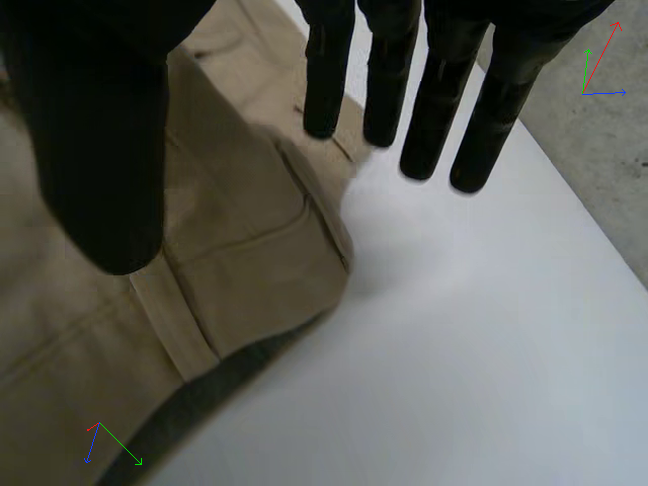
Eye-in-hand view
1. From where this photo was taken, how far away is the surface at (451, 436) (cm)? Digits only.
30.6
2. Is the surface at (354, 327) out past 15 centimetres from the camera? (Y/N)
Y
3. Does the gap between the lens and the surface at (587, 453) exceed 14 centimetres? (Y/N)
Y
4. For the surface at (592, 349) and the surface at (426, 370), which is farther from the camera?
surface at (592, 349)
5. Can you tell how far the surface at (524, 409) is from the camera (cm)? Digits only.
33.1
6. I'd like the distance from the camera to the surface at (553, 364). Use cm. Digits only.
35.9
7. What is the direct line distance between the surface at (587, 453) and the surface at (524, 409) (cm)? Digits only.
6.4
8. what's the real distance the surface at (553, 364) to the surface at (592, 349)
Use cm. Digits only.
5.9
